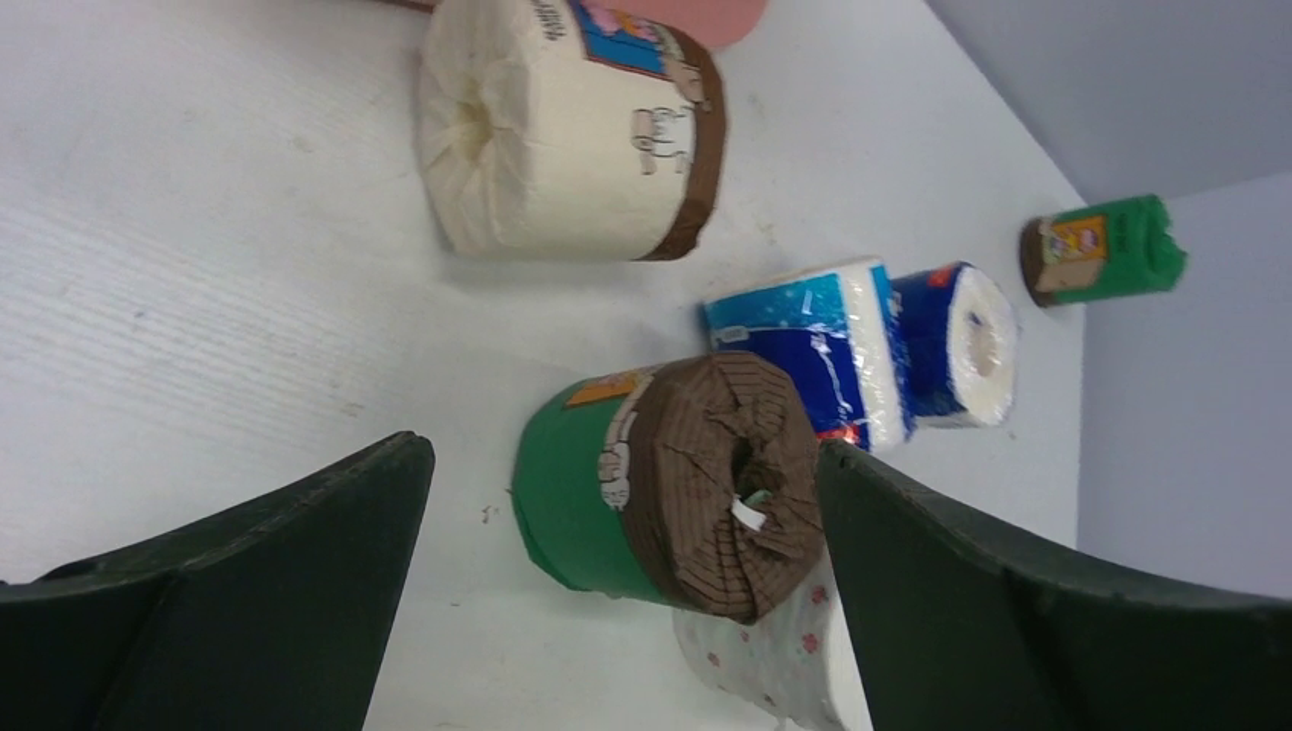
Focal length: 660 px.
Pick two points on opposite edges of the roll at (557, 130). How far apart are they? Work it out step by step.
Physical span ≈ 14.5 cm
Opposite edges: (419, 130), (725, 130)
Apparent span = 725 - 419 = 306 px
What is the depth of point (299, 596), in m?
0.095
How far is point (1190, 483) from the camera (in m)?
0.735
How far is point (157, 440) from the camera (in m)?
0.251
